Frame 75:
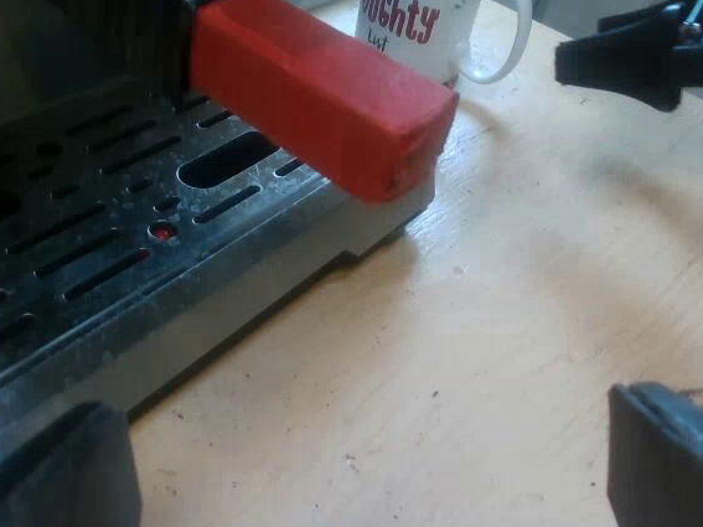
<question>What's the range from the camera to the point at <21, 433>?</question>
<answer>~9.1 inches</answer>
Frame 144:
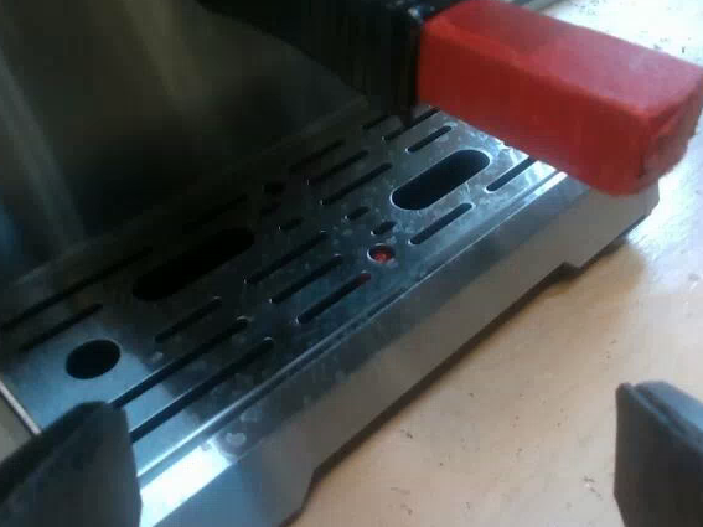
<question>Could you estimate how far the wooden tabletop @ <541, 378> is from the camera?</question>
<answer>~12.6 inches</answer>
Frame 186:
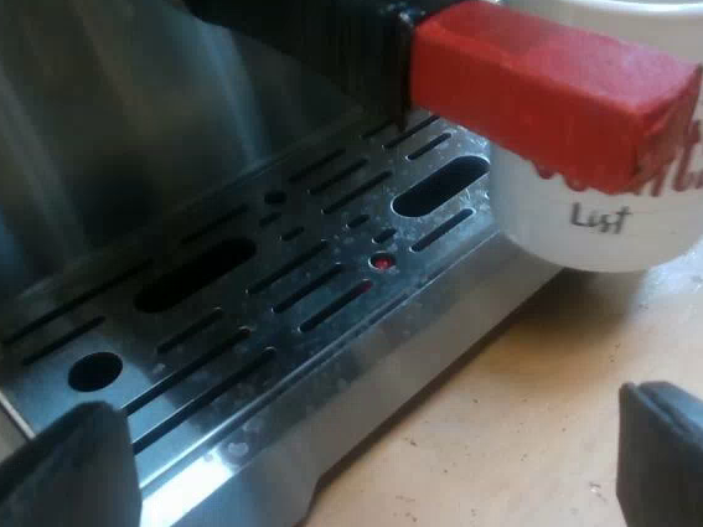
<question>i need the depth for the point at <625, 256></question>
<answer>~10.6 inches</answer>
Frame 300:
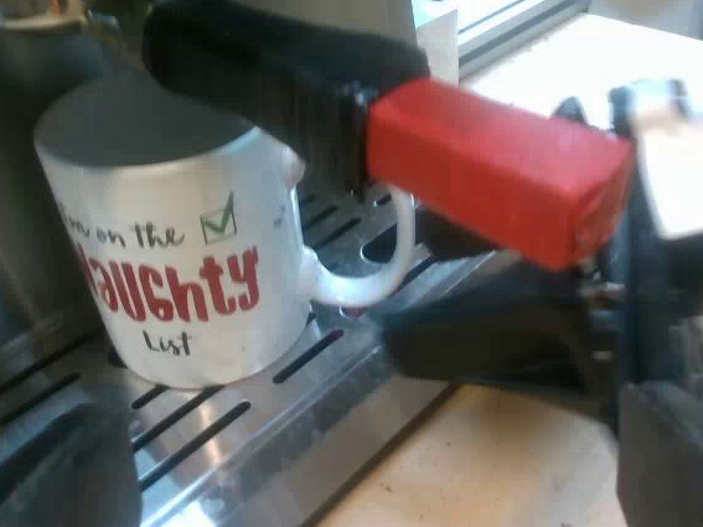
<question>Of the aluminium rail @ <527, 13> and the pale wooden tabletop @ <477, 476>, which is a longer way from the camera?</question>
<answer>the aluminium rail</answer>
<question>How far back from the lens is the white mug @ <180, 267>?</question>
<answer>~9.5 inches</answer>
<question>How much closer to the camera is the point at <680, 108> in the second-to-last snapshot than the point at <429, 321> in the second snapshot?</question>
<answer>6.7 inches</answer>
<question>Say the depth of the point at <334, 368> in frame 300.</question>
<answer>~11.1 inches</answer>
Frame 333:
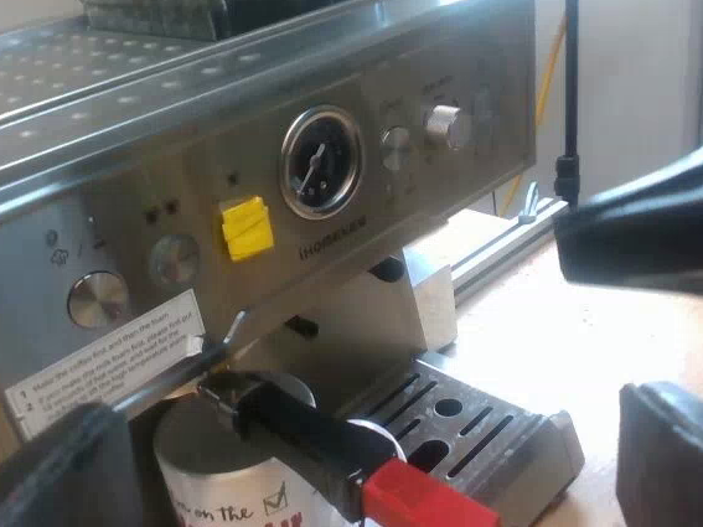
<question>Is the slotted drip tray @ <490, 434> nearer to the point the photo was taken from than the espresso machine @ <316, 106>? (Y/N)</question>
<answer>N</answer>
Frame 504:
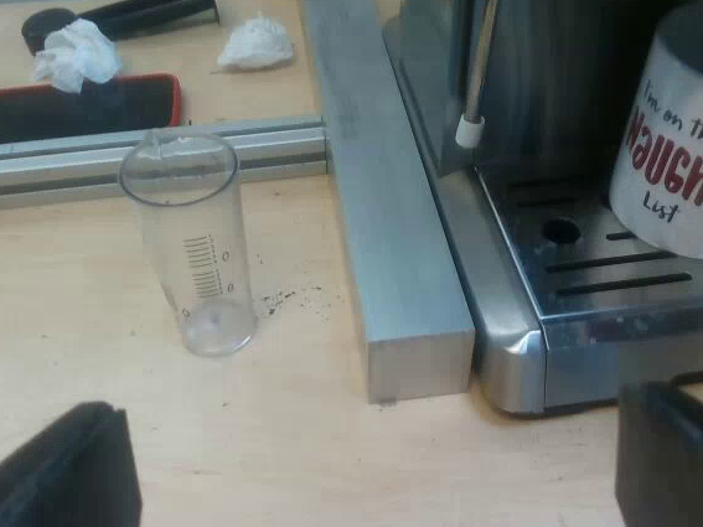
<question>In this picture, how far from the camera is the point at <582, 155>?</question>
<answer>~16.4 inches</answer>
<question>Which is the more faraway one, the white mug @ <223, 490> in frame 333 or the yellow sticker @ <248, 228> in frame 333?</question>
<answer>the white mug</answer>
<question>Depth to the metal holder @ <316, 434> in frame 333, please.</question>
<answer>~11.1 inches</answer>
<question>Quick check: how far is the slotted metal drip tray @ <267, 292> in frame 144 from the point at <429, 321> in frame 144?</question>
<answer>~2.5 inches</answer>
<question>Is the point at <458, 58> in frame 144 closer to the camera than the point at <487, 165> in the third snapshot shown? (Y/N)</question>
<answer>Y</answer>
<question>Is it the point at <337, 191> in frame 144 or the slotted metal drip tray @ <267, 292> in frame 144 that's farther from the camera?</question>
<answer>the point at <337, 191> in frame 144</answer>
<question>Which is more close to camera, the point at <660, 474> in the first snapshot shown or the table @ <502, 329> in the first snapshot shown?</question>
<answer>the point at <660, 474> in the first snapshot shown</answer>
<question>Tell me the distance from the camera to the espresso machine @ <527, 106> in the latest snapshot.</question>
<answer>~15.4 inches</answer>
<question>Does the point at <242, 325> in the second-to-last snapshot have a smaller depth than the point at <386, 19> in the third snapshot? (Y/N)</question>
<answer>N</answer>
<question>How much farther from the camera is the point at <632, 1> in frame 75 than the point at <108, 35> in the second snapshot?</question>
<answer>37.5 inches</answer>
